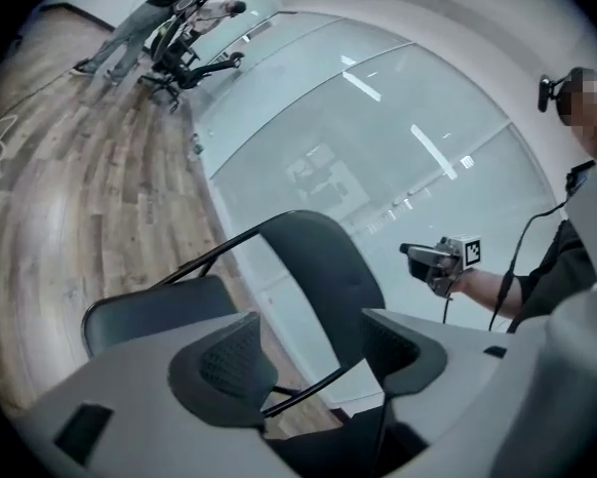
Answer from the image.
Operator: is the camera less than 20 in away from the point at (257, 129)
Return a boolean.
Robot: false
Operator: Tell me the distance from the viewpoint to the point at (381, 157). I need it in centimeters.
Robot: 81.6 cm
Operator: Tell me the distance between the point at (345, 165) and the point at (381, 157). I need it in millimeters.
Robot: 233 mm
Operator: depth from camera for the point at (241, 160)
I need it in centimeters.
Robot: 123.5 cm
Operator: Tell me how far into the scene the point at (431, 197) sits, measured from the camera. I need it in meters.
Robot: 0.701 m
